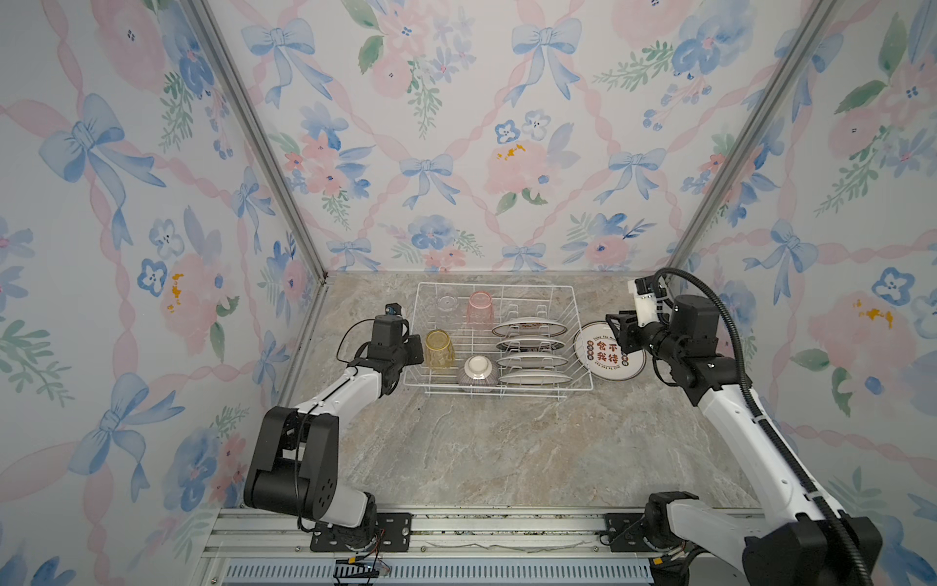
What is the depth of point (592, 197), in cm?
104.7
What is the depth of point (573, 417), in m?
0.917
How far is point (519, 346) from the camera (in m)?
0.975
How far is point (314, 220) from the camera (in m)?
1.105
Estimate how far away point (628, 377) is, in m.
0.967
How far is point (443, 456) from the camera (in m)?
0.857
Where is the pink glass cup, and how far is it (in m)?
(482, 315), 1.018 m
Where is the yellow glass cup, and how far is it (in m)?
(441, 350), 0.917 m
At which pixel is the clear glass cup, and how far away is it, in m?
(449, 302), 1.018 m
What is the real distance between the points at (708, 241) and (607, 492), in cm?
76.6
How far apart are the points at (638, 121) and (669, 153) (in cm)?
12.8
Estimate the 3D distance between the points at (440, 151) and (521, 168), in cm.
22.1
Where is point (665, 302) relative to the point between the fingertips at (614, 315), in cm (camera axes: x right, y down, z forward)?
3.9, -2.5, -14.0
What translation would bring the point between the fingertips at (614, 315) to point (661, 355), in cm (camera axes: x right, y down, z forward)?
2.8, 7.0, -14.6
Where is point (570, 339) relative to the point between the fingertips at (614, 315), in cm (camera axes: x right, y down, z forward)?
-4.6, 6.7, 19.0
